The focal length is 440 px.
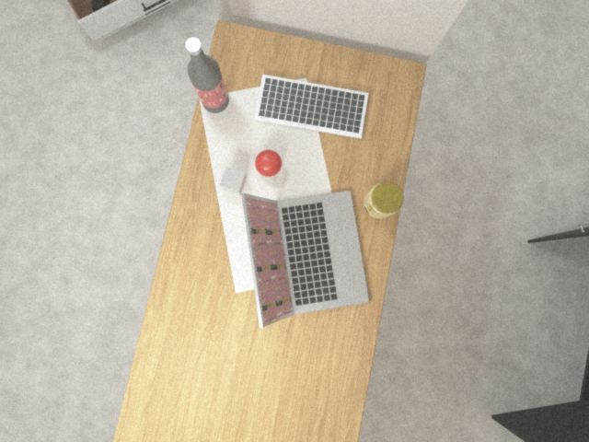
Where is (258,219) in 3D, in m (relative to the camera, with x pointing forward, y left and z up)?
(1.047, 0.087, 0.003)

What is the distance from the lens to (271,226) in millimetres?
1114

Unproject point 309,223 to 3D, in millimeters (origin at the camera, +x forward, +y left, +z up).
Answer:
(1173, -41, -6)

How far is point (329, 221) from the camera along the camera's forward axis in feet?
3.856

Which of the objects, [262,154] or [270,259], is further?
[262,154]

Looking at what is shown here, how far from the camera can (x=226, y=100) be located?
1191 millimetres

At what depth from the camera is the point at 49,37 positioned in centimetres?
197.6

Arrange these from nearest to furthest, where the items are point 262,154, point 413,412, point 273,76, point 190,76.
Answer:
1. point 190,76
2. point 262,154
3. point 273,76
4. point 413,412

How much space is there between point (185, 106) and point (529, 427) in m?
1.918

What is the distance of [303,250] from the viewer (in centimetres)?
116.4

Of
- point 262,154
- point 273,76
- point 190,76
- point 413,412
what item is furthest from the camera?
point 413,412

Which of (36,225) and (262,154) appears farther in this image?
(36,225)

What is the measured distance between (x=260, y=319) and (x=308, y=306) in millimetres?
208

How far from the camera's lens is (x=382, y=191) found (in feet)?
3.593

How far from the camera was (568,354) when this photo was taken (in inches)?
73.34

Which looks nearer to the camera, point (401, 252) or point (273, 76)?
point (273, 76)

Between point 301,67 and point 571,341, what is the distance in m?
1.637

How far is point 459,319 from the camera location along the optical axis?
187.0 centimetres

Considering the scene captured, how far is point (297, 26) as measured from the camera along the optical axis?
1.258 meters

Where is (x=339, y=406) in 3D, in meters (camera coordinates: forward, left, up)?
(1.132, -0.116, -0.482)

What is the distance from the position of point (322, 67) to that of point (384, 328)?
1129mm

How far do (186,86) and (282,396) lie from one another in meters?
1.426

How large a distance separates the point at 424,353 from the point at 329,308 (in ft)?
2.959
